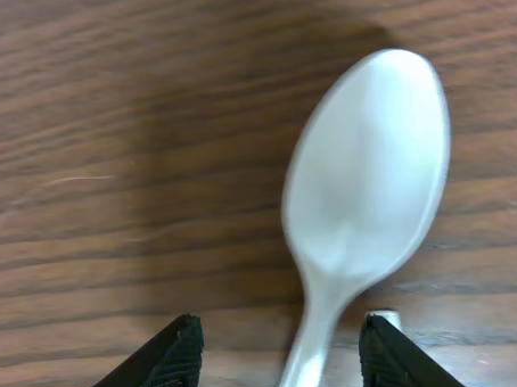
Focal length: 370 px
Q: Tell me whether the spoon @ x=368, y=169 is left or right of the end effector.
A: Right
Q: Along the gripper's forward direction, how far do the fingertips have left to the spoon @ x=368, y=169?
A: Roughly 0.9 in
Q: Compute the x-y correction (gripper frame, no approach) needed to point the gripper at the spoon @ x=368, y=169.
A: 1.0 in to the right; 1.5 in up
